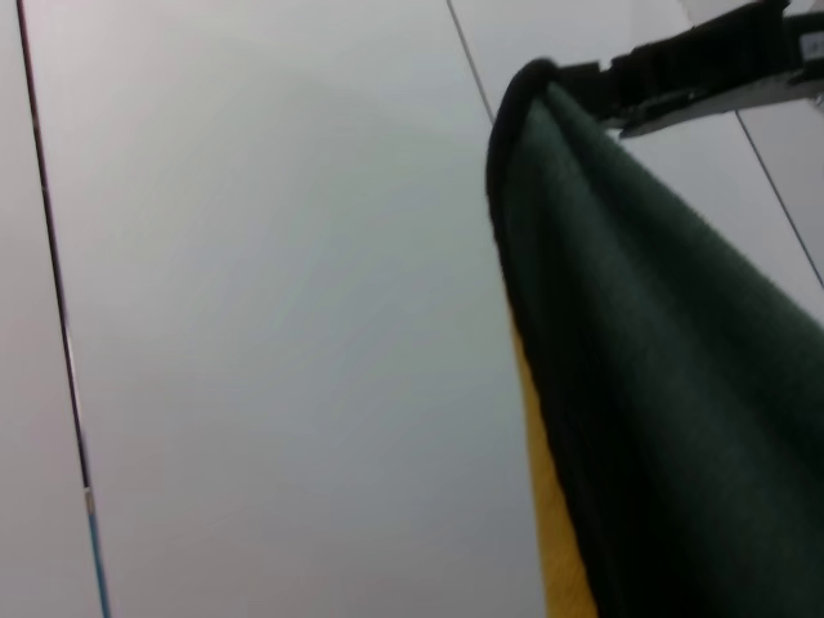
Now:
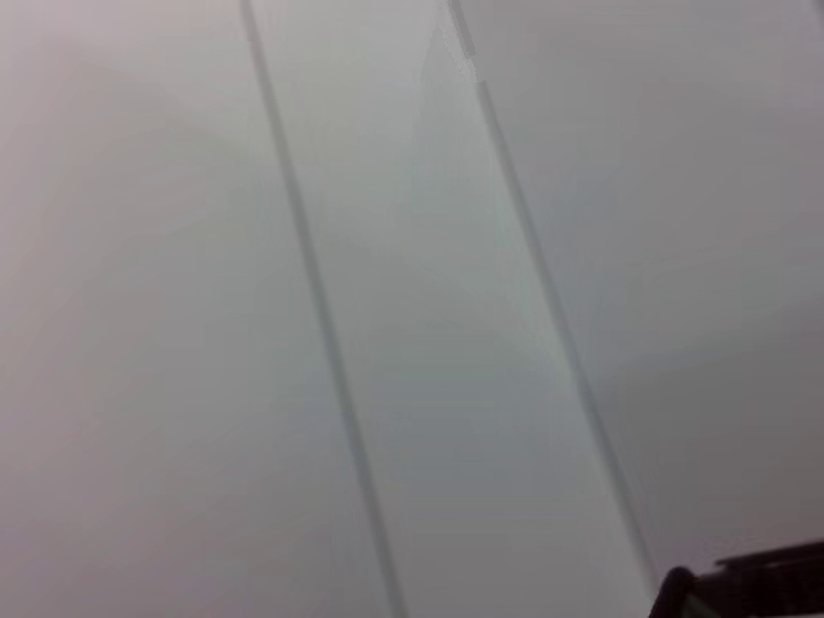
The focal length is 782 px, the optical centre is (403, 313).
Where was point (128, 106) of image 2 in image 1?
[361, 120]
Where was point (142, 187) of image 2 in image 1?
[383, 193]
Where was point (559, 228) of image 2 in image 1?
[816, 164]
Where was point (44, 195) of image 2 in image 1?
[304, 214]
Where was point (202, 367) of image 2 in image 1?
[460, 355]
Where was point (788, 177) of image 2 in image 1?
out of view
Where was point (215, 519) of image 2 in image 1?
[493, 498]
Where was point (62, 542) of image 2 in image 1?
[362, 525]
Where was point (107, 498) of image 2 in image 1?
[394, 483]
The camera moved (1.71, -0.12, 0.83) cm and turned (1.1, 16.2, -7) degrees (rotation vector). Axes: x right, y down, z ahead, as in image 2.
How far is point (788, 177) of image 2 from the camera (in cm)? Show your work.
Match in image 1: out of view, so can't triangulate
Depth ≈ 76.1 cm
